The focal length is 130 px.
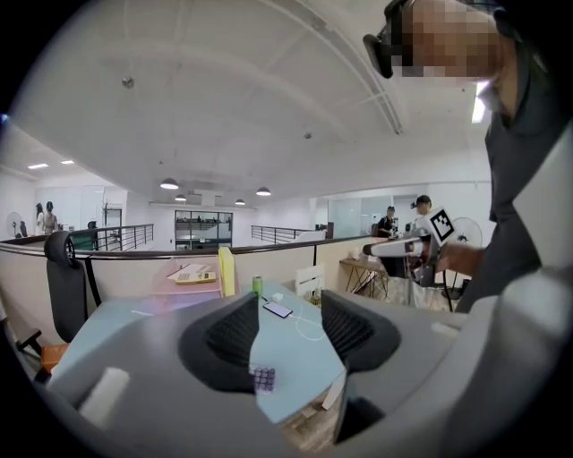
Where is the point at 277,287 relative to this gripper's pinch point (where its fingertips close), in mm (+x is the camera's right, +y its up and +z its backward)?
(-92, -396, -827)

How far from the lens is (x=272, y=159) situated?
4535 mm

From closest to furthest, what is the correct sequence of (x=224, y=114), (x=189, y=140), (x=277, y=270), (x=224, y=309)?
1. (x=224, y=309)
2. (x=277, y=270)
3. (x=224, y=114)
4. (x=189, y=140)

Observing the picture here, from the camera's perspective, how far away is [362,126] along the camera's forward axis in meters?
2.65

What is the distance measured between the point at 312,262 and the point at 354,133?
11.794 feet

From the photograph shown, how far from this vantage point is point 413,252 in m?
0.20

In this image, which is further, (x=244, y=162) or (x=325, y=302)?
(x=244, y=162)

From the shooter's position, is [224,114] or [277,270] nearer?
[277,270]

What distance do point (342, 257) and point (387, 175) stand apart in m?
2.67

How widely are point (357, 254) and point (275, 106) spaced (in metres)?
3.26

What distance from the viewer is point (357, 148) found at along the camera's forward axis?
3.31 metres

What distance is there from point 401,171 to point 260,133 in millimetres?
3724

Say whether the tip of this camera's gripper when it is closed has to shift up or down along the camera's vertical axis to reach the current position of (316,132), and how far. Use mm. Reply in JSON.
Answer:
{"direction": "up", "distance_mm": 2573}

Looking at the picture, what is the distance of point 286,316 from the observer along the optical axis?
23.92 inches

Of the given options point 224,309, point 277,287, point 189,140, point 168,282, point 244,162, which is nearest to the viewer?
point 224,309

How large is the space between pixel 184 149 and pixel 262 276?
183.78 inches

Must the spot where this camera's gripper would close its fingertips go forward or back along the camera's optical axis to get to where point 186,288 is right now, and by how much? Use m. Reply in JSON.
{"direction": "forward", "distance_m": 0.263}

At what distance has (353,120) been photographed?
250.3 cm

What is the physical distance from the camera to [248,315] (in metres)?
0.08

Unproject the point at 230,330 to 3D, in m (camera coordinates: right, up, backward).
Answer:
(-0.032, -0.058, -0.061)

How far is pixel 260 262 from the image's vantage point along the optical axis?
1.05 m

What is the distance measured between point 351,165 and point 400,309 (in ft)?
14.12

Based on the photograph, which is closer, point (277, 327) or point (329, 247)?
point (277, 327)

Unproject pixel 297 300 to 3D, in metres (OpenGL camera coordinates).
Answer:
(0.056, -0.457, -0.774)

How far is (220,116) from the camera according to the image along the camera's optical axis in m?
2.41

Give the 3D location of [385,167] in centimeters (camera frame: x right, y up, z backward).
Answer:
(246.9, 150.4, -285.6)

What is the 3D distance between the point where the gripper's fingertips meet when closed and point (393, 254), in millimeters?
218
